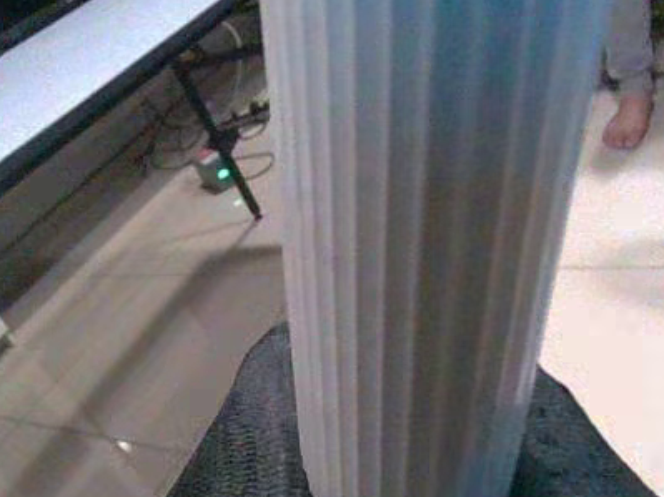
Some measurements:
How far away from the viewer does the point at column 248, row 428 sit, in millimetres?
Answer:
68mm
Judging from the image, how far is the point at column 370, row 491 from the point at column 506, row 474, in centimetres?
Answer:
1.3cm
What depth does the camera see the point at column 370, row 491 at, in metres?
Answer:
0.060m
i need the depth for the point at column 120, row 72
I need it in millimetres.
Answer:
806mm
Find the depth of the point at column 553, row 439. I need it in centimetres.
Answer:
6.0cm
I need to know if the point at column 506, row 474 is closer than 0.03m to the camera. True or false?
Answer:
false
